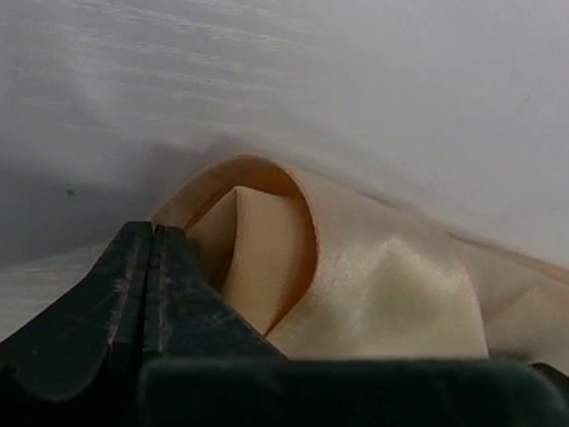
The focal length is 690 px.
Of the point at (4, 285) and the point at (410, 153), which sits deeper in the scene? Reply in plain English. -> The point at (410, 153) sits farther back.
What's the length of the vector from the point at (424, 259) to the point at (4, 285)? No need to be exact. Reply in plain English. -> They're about 96 millimetres apart.
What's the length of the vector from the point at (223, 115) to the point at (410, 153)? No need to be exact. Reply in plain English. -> It comes to 57 millimetres.
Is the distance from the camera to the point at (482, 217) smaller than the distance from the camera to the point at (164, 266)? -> no
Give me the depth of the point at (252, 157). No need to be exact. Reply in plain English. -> I'd say 157 millimetres.
